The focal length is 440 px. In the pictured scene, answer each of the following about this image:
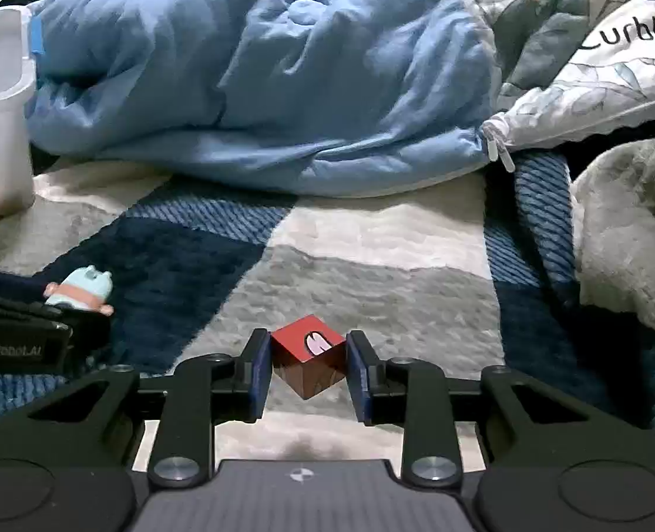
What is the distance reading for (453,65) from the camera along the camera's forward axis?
0.344 m

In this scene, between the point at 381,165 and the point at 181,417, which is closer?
the point at 181,417

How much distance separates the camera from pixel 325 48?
34.5 cm

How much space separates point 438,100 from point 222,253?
0.222 m

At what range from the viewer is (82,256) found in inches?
11.21

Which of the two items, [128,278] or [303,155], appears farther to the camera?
[303,155]

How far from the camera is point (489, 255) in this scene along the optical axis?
0.334m

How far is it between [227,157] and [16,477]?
1.146 feet

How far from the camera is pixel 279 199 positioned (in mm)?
393

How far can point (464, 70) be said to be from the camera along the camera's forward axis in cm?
34.4

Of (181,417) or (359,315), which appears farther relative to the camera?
(359,315)

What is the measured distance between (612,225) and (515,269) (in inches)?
3.91

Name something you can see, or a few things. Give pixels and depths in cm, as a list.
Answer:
- toy (84,290): 21.0 cm
- red cube (309,353): 13.5 cm
- patterned quilt (637,54): 28.3 cm
- bunched blue duvet (283,77): 35.1 cm

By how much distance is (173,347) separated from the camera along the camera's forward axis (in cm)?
22.9

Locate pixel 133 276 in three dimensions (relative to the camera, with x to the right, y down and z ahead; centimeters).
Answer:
(-13.0, 0.9, 27.6)

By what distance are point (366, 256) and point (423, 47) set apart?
198 mm

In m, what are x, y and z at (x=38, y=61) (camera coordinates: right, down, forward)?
(-0.230, -0.160, 0.265)

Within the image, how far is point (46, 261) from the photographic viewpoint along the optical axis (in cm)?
27.3
